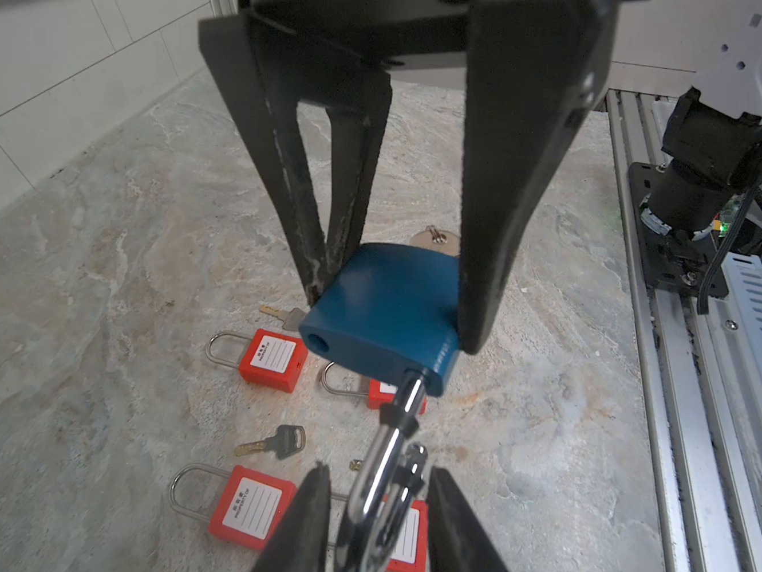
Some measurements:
The real width of the blue lock is roughly 3.9 cm.
The z-distance from the camera to the padlock at x=272, y=359 is 32.1 cm.
